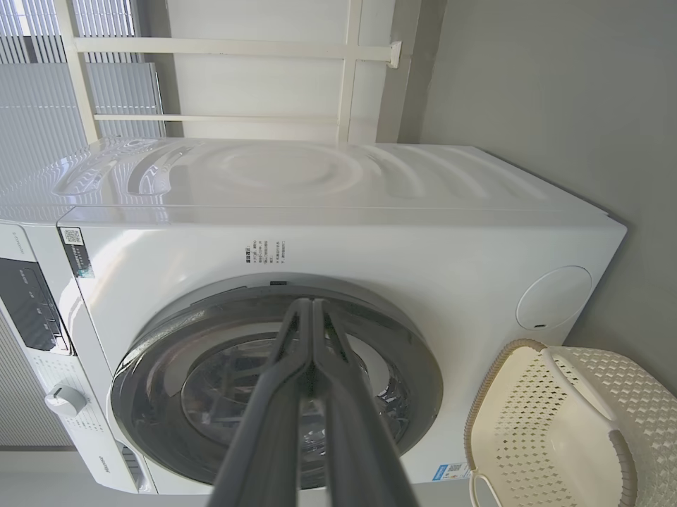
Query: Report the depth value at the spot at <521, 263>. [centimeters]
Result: ~43.9 cm
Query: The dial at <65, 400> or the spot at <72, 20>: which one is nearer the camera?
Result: the dial at <65, 400>
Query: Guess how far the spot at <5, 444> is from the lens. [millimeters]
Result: ~1505 mm
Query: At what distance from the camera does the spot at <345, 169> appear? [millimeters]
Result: ~567 mm
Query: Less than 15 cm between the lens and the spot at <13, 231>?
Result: no
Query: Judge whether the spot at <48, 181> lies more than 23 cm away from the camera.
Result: yes
